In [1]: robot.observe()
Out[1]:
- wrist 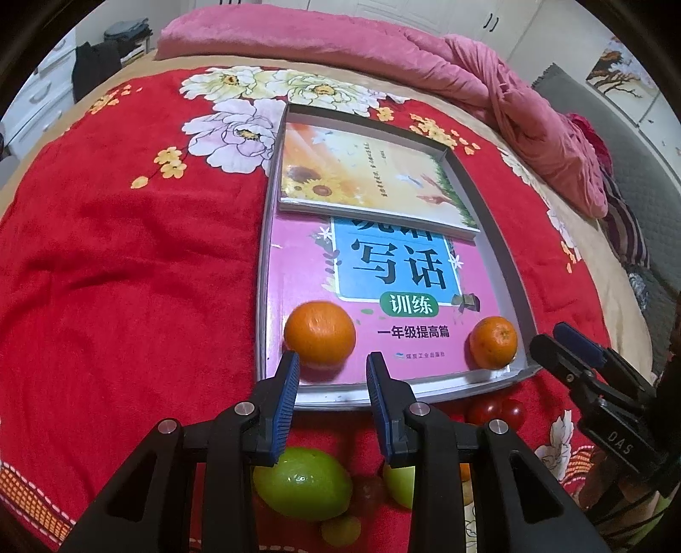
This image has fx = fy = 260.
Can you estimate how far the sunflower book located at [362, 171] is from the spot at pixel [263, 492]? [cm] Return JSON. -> {"answer_cm": 27}
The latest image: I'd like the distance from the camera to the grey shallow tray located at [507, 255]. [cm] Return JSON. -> {"answer_cm": 22}
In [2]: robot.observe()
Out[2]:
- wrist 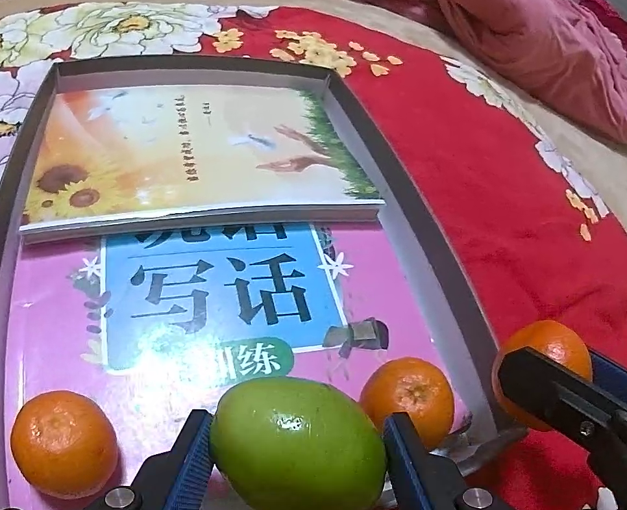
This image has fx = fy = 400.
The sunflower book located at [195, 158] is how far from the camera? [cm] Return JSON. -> {"answer_cm": 23}
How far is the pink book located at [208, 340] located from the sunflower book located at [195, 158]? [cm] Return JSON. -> {"answer_cm": 11}
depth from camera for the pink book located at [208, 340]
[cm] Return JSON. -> {"answer_cm": 17}
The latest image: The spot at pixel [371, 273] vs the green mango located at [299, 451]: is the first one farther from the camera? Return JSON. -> {"answer": true}
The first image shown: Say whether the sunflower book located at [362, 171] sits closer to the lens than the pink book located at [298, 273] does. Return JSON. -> {"answer": false}
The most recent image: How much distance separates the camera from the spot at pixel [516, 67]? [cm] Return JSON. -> {"answer_cm": 56}
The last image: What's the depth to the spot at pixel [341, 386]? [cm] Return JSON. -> {"answer_cm": 17}
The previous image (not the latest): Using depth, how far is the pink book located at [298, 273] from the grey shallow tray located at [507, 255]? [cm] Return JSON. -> {"answer_cm": 20}
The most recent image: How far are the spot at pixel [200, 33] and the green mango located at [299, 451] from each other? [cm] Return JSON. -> {"answer_cm": 38}
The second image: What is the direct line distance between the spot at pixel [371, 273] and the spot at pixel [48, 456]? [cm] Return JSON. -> {"answer_cm": 18}
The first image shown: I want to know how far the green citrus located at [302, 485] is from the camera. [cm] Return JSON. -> {"answer_cm": 10}
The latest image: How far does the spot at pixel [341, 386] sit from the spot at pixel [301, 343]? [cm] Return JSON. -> {"answer_cm": 3}
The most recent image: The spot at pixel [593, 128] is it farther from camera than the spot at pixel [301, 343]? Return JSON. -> {"answer": true}
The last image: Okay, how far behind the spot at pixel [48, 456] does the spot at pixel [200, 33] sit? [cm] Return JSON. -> {"answer_cm": 24}
